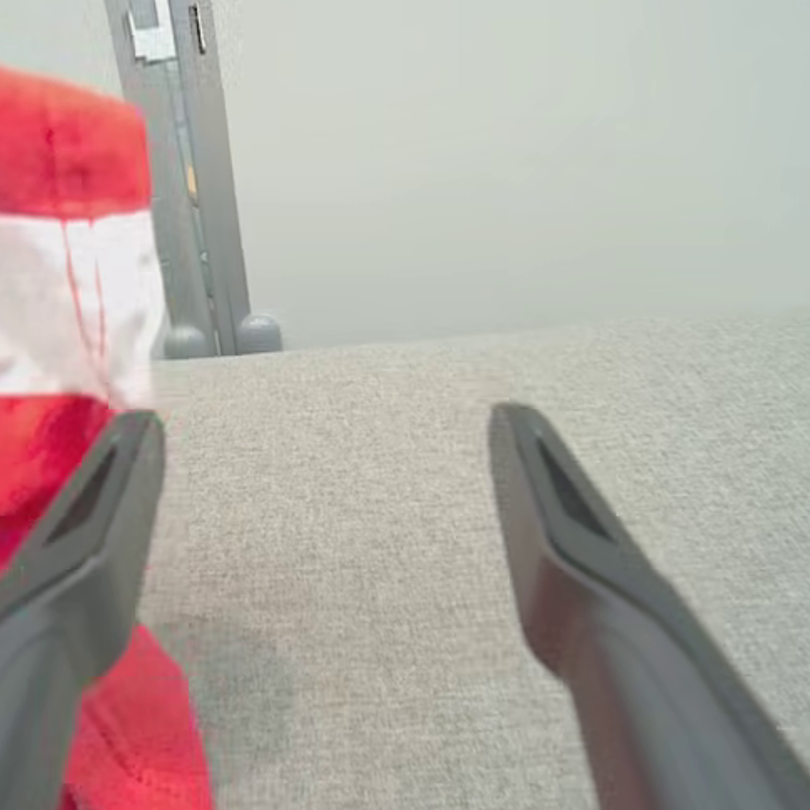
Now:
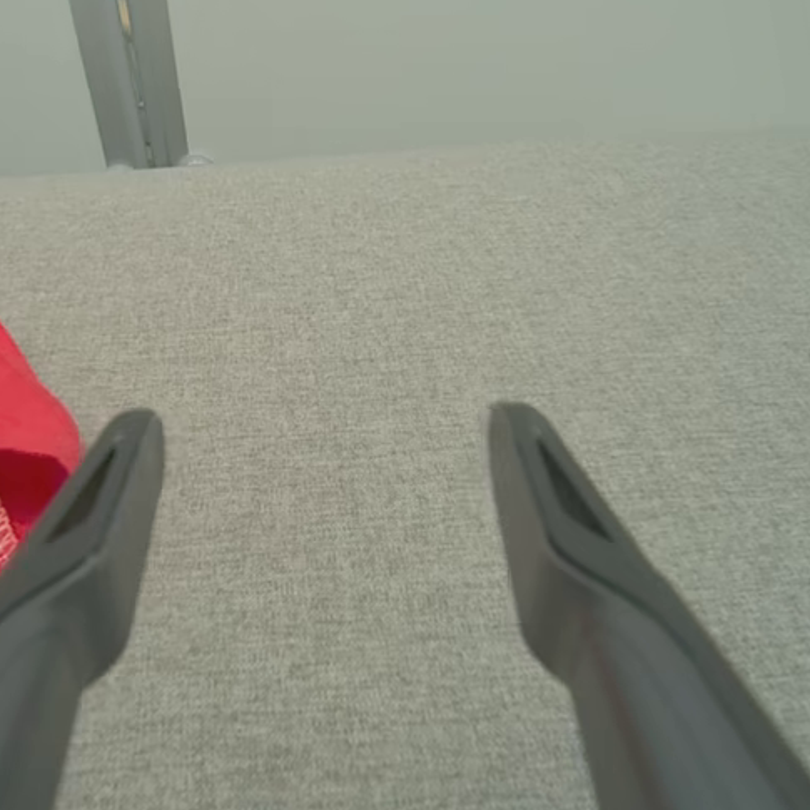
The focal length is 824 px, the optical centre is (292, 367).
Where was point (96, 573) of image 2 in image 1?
on the gripper
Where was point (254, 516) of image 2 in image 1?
[357, 795]
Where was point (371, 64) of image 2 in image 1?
[428, 226]
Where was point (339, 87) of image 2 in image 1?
[397, 248]
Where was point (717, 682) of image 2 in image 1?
on the gripper
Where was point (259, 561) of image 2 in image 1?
out of view
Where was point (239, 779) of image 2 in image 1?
out of view
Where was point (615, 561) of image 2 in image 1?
on the gripper
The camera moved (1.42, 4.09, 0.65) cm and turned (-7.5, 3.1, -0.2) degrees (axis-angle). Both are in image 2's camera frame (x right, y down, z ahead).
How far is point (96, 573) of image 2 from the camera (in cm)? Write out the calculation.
Same point in image 1: it moves with the camera, so can't triangulate
Depth ≈ 8.1 cm
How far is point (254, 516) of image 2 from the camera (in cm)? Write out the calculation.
Same point in image 1: (357, 795)
Lens distortion: small
Corrected for the turn = (357, 795) rotated by (7.5, -3.1, 0.2) degrees = (309, 665)
Shift in y = 665 − 516 = 149 px
Pixels from centre = 665 − 367 = 298 px
Depth = (focal length × move down − pixels from centre × move ahead) / shift = (824 × 4.09 − 298 × 0.65) / 149 = (3370.16 − 193.7) / 149 = 3176.46 / 149 = 21.3 cm
